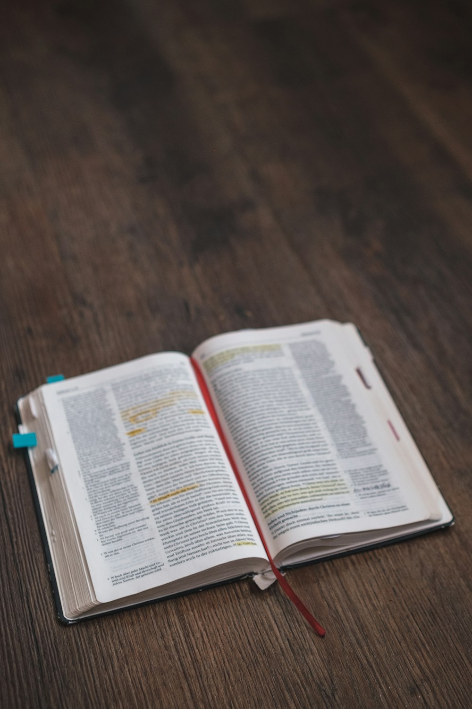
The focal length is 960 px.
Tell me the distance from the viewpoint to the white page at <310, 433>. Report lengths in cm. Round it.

72

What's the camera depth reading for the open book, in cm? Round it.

69

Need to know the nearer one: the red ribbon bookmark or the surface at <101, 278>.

red ribbon bookmark

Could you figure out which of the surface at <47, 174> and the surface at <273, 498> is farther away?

surface at <47, 174>

